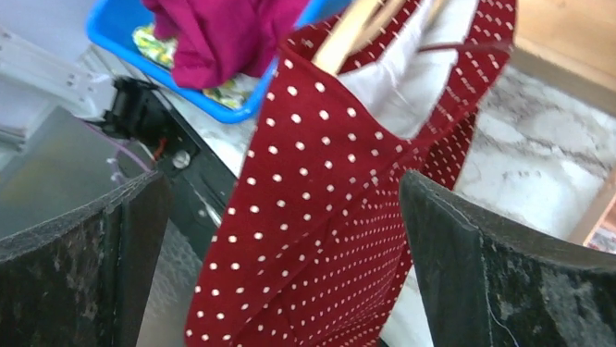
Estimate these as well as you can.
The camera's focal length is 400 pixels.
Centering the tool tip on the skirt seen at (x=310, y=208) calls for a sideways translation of 0.5 in right.
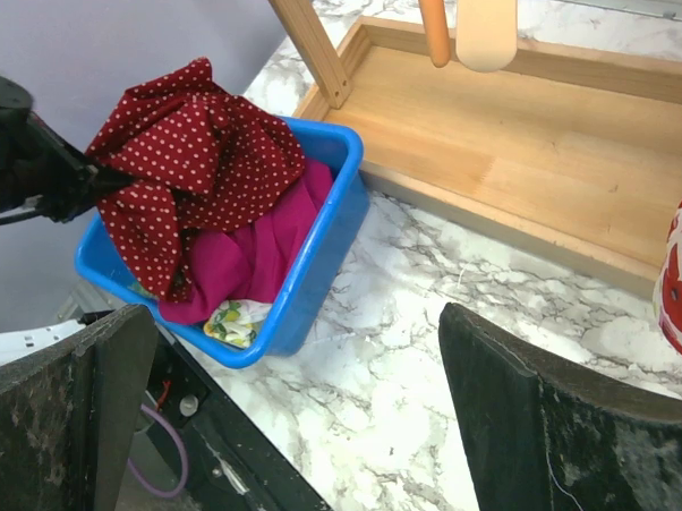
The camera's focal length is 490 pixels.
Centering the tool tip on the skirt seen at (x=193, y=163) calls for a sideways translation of 4.8 in left.
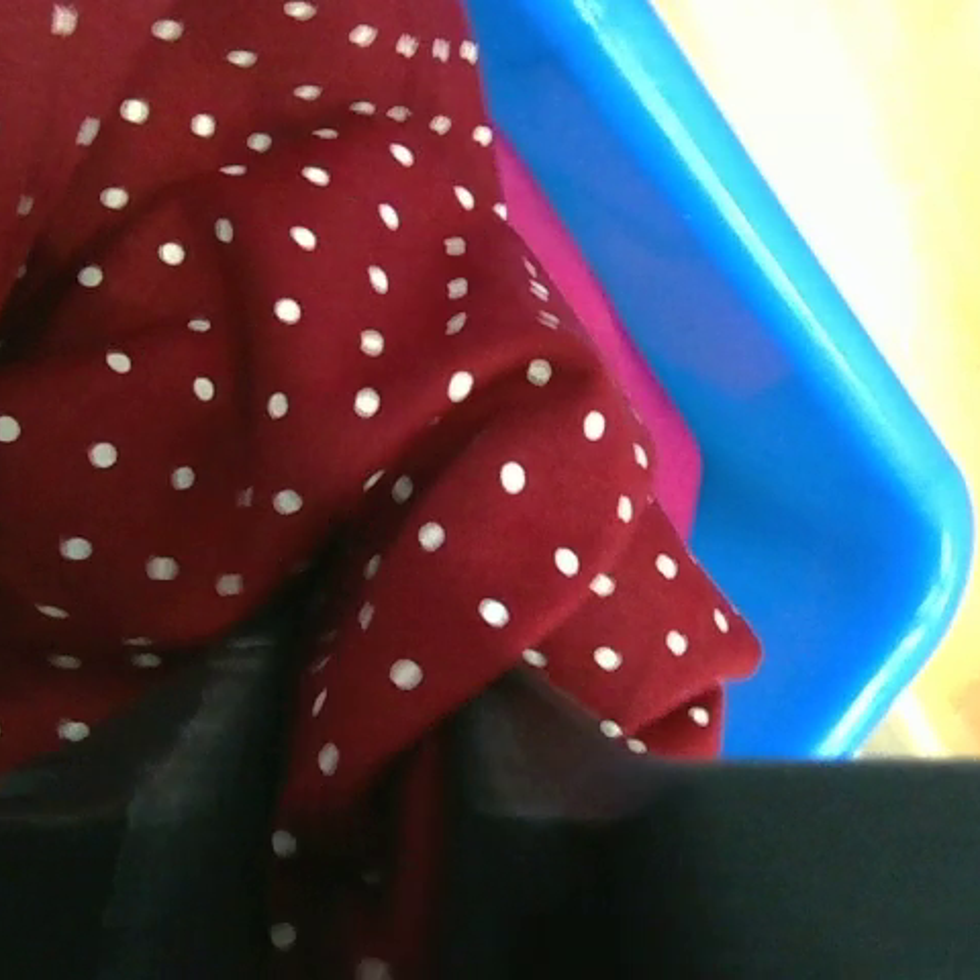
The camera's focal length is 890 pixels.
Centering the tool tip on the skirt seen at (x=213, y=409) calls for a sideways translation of 0.8 in left.
